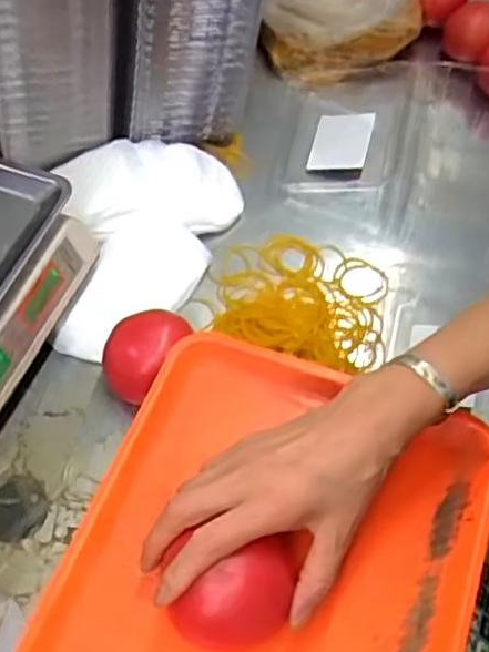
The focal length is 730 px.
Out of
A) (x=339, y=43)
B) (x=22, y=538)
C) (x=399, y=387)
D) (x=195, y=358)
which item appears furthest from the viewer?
(x=339, y=43)

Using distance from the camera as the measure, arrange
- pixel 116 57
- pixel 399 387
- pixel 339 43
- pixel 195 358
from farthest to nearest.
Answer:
1. pixel 339 43
2. pixel 116 57
3. pixel 195 358
4. pixel 399 387

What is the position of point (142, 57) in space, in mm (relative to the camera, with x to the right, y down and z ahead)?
(-97, -250, 683)

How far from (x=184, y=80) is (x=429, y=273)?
30.3 cm

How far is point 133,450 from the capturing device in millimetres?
480

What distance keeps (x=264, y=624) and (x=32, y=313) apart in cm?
34.2

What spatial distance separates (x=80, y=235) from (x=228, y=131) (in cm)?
22.8

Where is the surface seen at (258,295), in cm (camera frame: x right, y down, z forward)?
(1.2, -2.8, 69.3)

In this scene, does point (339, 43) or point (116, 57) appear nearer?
point (116, 57)

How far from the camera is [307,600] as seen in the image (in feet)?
1.280

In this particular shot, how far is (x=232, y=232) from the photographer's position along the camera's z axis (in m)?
0.734

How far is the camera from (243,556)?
381mm

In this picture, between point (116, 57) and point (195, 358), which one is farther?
point (116, 57)

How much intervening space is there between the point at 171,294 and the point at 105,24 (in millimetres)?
245

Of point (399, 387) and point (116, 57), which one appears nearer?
point (399, 387)

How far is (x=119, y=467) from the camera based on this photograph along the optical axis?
0.470 m

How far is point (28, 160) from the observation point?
0.710 meters

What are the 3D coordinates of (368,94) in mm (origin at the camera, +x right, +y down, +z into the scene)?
(140, -264, 858)

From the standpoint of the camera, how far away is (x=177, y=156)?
74.5 cm

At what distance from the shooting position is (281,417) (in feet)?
1.683

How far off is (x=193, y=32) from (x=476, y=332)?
39.6cm

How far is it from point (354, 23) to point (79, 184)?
1.171 feet

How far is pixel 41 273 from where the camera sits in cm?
61.4
